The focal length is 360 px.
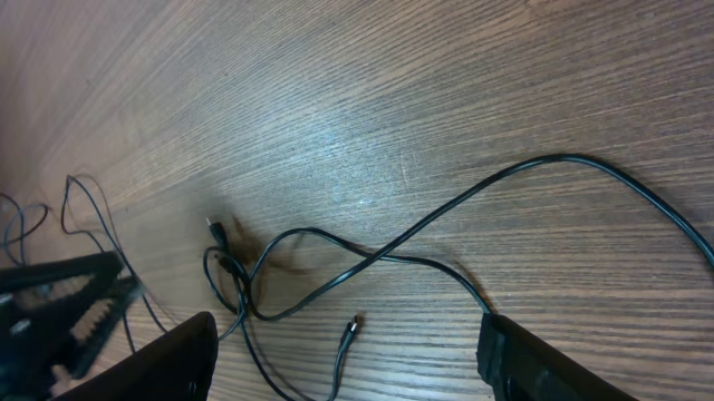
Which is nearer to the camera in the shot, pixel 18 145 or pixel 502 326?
pixel 502 326

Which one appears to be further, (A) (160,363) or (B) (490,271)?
(B) (490,271)

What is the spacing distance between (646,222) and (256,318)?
0.269m

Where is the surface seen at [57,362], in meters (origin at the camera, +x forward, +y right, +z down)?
(0.248, -0.205, 0.113)

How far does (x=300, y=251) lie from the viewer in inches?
10.27

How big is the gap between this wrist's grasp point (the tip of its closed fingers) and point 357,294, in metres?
0.144

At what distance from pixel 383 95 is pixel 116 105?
1.118 ft

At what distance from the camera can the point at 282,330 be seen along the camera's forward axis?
284 mm

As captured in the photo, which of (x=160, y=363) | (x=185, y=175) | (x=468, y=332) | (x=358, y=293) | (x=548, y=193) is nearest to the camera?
(x=160, y=363)

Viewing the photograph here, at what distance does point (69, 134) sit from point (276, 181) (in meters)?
0.404

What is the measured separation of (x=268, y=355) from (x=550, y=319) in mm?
221

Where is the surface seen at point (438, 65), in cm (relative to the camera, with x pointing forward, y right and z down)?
(18.7, 4.4, -7.0)

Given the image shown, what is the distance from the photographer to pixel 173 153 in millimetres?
342

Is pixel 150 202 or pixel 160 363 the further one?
pixel 150 202

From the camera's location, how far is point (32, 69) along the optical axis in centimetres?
53.8

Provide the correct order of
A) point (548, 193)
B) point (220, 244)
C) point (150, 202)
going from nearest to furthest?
point (548, 193)
point (220, 244)
point (150, 202)

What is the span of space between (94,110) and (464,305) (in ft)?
1.552

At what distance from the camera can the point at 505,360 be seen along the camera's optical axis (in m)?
0.083

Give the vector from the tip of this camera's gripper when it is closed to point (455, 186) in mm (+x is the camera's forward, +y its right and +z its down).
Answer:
(95, 54, -42)

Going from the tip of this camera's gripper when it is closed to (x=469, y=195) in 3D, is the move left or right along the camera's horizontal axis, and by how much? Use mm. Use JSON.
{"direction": "right", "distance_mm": 60}

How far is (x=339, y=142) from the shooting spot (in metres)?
0.229

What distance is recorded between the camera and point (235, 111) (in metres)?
0.282

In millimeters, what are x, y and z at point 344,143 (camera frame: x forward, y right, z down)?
(227, -6, -35)

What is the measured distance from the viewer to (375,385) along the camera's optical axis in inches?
9.35

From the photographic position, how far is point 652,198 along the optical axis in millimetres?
143

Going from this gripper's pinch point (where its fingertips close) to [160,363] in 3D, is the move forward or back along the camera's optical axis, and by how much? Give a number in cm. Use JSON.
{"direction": "back", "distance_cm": 2.7}

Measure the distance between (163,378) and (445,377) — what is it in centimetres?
17.9
